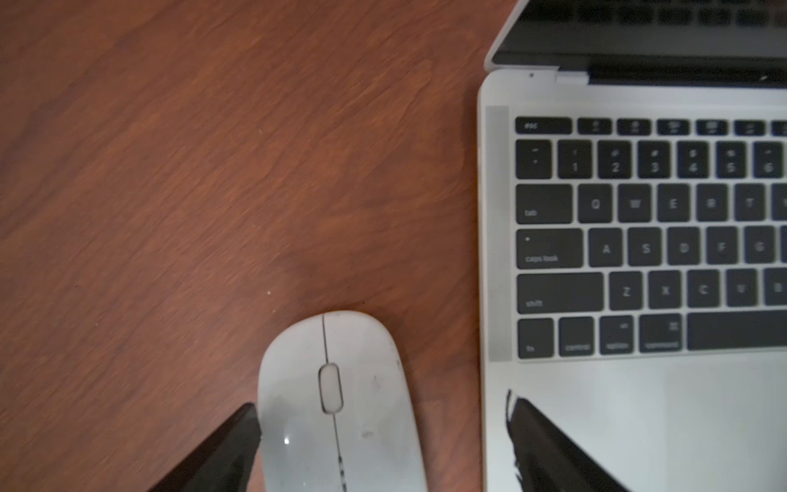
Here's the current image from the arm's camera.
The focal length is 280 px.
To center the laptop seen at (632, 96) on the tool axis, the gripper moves 11.3 cm right and 9.1 cm up.
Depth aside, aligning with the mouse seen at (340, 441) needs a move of 1.7 cm left and 1.5 cm down.
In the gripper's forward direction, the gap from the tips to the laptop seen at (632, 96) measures 8.2 cm.
